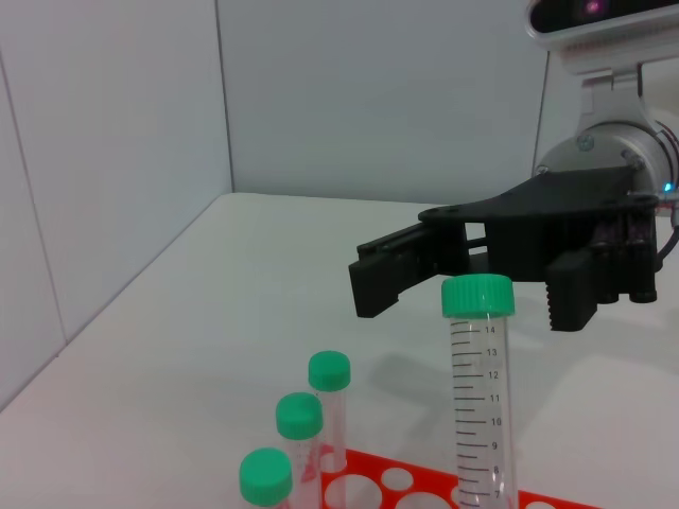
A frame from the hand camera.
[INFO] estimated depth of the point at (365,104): 78 cm
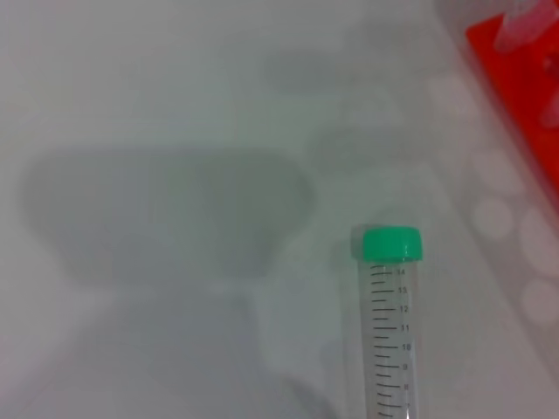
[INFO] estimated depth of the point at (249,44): 22 cm
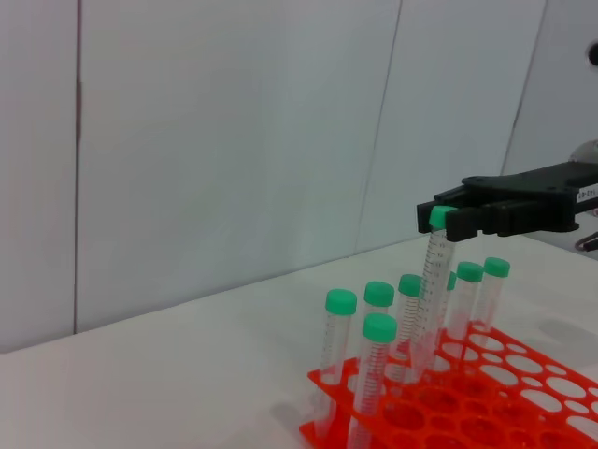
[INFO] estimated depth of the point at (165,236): 56 cm
